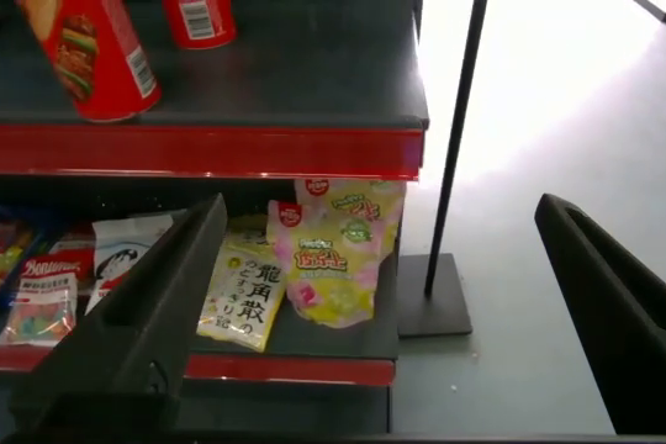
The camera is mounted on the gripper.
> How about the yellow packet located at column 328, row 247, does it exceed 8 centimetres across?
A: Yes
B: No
A
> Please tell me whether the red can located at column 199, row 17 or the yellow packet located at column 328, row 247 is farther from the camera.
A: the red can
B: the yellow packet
B
